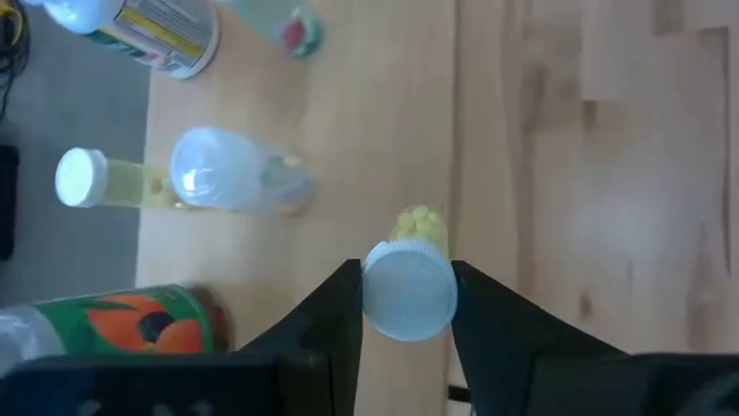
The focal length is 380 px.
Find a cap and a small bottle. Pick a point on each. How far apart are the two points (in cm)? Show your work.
Cap: pixel (409, 281), depth: about 9.7 cm
Small bottle: pixel (234, 173), depth: about 14.1 cm
Offset across the image: about 6.9 cm
Depth offset = 14.1 - 9.7 = 4.4 cm
Straight-line distance = sqrt(offset across the image^2 + depth offset^2) = sqrt(6.9^2 + 4.4^2) = 8.2 cm
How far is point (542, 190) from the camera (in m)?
0.286
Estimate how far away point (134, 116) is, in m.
1.627
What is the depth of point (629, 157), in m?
0.267
